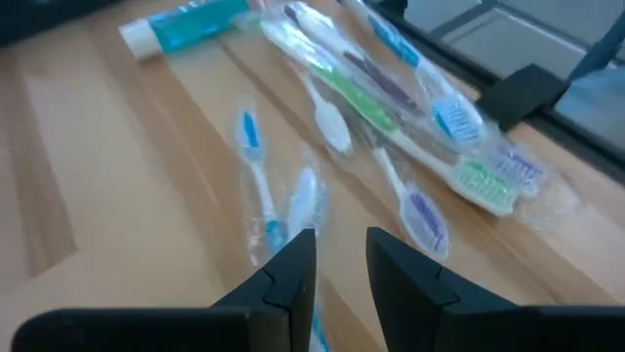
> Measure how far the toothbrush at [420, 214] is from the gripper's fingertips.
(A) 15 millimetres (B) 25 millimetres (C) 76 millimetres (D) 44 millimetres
D
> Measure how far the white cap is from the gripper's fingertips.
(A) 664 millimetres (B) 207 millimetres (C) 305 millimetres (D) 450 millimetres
B
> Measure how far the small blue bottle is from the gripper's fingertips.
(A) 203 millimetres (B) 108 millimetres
A
